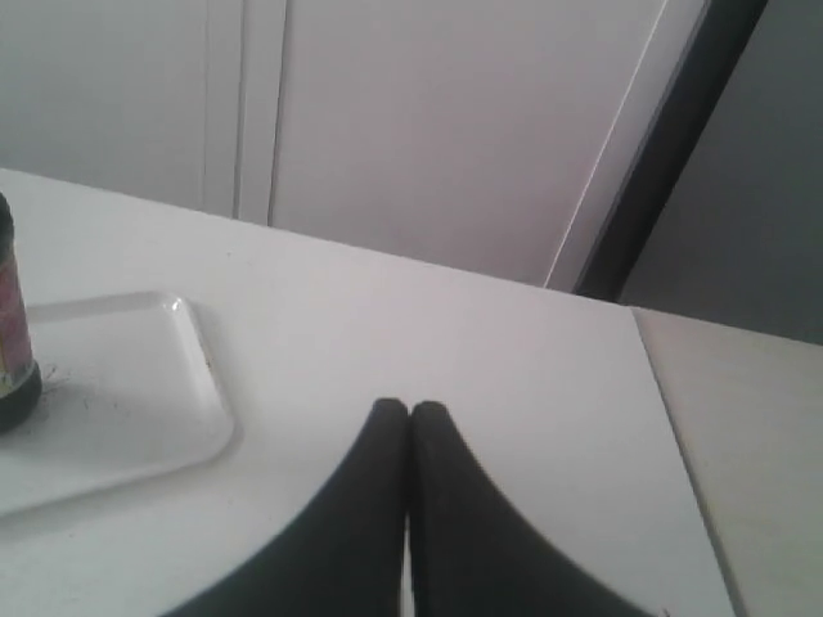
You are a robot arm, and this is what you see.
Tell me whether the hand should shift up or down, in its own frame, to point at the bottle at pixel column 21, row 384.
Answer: Move down.
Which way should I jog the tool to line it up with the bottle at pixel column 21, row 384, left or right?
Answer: Left!
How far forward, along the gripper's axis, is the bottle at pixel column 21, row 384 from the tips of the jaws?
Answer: Roughly 28.2 cm ahead of the tips.
